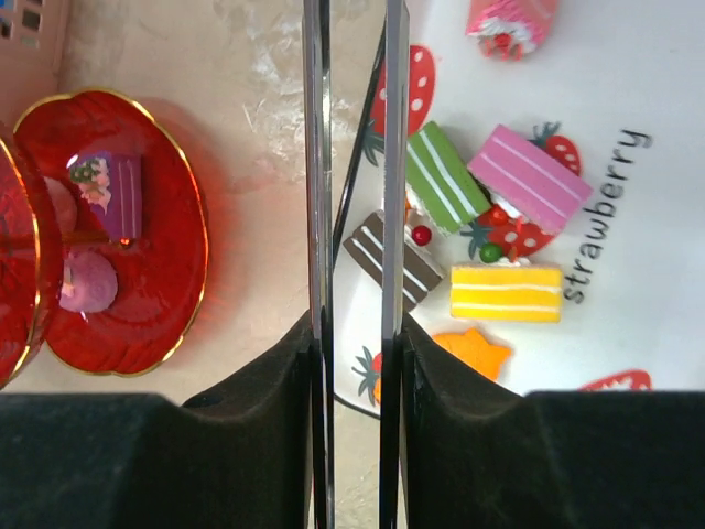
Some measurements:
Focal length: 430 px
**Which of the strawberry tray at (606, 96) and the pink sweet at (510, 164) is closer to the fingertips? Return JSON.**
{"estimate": "pink sweet"}

